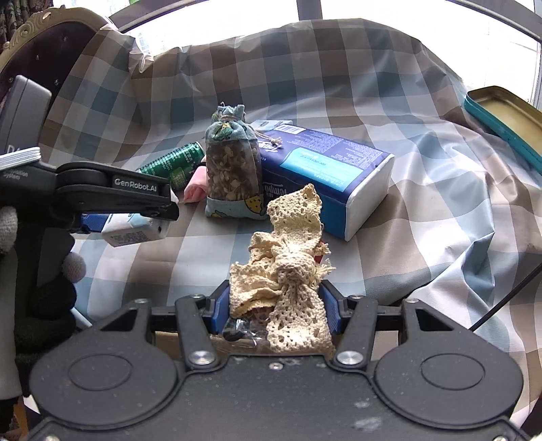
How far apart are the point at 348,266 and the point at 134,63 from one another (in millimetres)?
673

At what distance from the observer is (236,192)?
0.260 meters

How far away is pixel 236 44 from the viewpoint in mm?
475

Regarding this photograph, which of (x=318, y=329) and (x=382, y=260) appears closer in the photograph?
(x=318, y=329)

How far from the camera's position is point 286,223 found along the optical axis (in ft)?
0.468

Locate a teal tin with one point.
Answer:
(508, 115)

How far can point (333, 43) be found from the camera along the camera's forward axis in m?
0.458

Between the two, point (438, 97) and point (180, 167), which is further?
point (438, 97)

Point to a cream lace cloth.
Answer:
(288, 257)

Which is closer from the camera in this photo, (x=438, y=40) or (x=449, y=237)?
(x=449, y=237)

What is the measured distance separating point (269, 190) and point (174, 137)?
0.368 metres

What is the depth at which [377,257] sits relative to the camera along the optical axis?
219 mm

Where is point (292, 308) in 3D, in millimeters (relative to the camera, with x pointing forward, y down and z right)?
(111, 38, 7)

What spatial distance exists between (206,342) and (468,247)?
0.247 metres

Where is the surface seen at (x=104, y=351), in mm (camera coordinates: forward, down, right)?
(50, 34, -46)

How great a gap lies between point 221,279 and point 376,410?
8.21 inches

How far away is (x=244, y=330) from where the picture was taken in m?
0.111

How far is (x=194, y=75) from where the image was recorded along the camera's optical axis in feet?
1.686

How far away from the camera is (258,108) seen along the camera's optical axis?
53.2 cm
